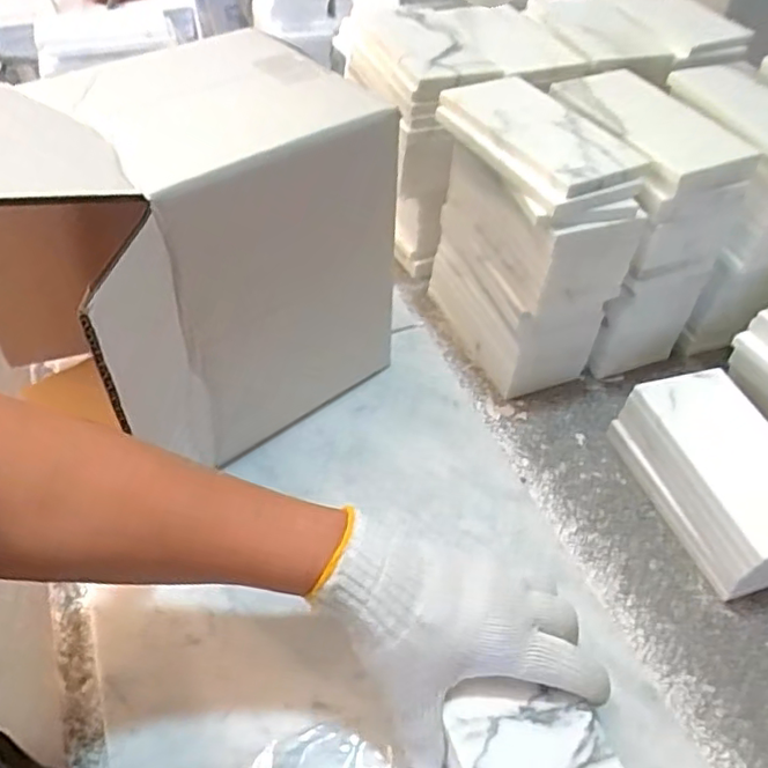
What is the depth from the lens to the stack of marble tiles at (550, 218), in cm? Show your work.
Edges: (521, 78), (507, 400)
Real size across the view ≈ 26.4 cm
Size in the image = √((521 − 507)² + (400 − 78)²) = 322 px
Focal length ≈ 690 px
Depth = focal length × real size ÷ size in the image = 690 × 26.4 ÷ 322 = 56.6 cm
